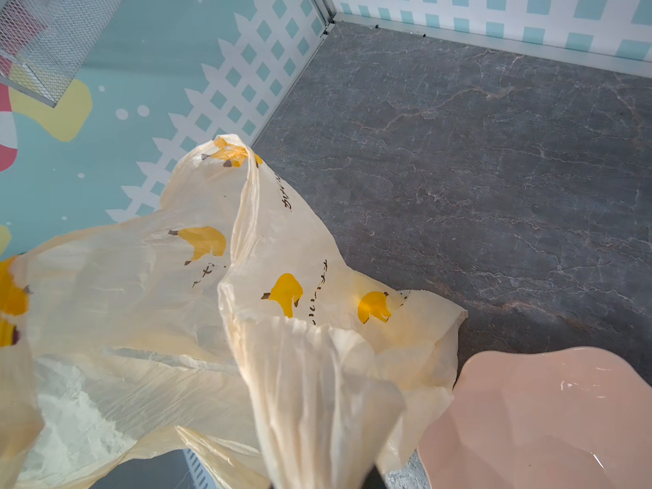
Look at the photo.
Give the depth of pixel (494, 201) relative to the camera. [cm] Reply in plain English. From the lens, pixel (494, 201) is about 36.3 centimeters away.
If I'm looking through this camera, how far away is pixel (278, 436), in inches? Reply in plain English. From the viewpoint of this photo, pixel (278, 436) is 2.7 inches away.
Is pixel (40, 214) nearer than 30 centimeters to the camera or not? No.
